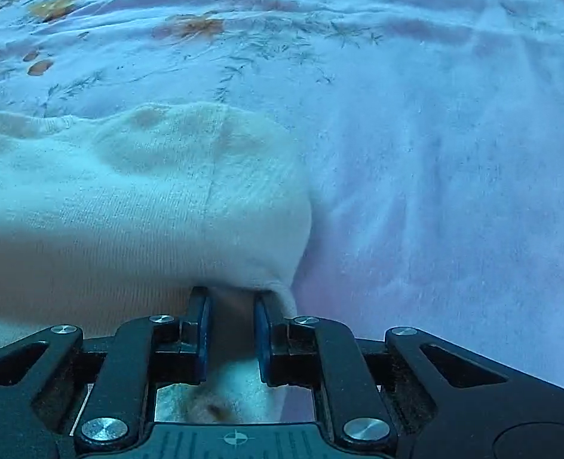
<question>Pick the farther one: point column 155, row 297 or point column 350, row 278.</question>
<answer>point column 350, row 278</answer>
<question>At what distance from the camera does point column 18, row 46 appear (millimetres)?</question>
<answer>320</answer>
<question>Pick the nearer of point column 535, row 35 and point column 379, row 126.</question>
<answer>point column 379, row 126</answer>
